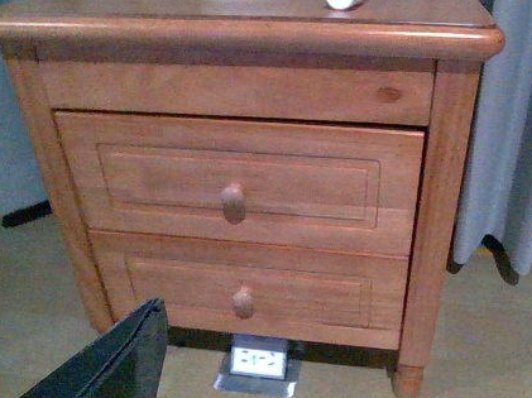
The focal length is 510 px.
Operator: how far left or right do the fingers have to go to be in line with the drawer knob at column 233, row 197
In cm, please. Roughly is fine. Tell me briefly.
Robot: Close to 11 cm left.
Operator: Tool tip moves 20 cm along its heading. Still short of the drawer knob at column 233, row 197 afterwards?
Robot: Yep
